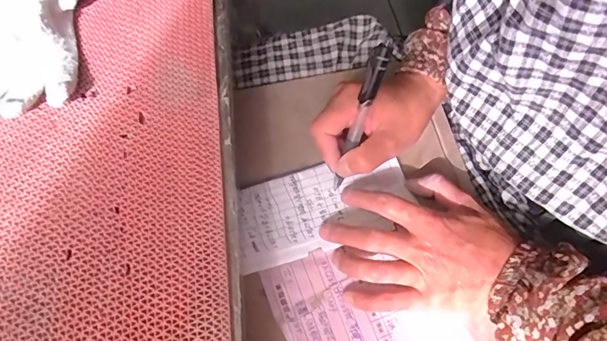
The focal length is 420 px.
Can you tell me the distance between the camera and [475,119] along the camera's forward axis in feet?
1.072

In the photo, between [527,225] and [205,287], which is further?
[527,225]

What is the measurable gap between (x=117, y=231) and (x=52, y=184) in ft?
0.235

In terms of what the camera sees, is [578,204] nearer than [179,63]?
Yes

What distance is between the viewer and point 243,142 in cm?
42.4

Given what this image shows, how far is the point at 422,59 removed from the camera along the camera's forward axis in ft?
1.258

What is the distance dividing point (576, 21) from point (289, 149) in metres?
0.263

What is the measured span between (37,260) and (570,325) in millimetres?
382

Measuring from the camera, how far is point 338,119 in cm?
35.2

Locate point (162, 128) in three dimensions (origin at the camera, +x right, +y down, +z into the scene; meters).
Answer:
(-0.120, -0.035, 0.358)

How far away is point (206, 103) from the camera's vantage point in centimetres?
36.5

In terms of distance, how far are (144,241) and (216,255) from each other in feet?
0.185

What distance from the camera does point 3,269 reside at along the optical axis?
0.313 meters

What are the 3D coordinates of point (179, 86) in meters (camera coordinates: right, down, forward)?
(-0.109, -0.075, 0.374)

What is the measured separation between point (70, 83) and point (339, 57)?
10.20 inches

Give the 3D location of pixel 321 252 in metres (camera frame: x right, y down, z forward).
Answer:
(0.016, 0.072, 0.375)

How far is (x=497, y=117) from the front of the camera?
31.7cm

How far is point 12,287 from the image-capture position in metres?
0.308

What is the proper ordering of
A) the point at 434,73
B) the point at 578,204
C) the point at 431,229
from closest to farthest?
1. the point at 578,204
2. the point at 431,229
3. the point at 434,73

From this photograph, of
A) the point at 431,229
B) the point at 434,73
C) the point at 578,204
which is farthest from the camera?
the point at 434,73

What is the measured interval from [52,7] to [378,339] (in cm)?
40.5

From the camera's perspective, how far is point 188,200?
0.332 meters
